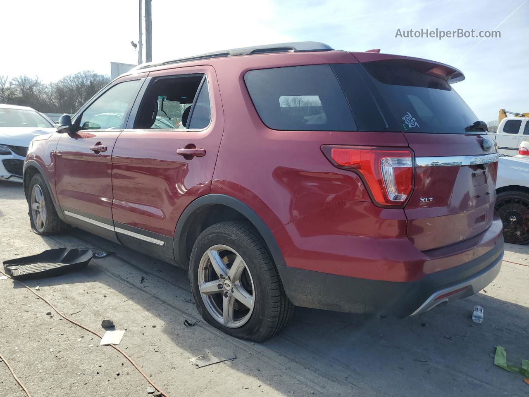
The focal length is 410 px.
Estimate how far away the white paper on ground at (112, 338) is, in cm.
274.0
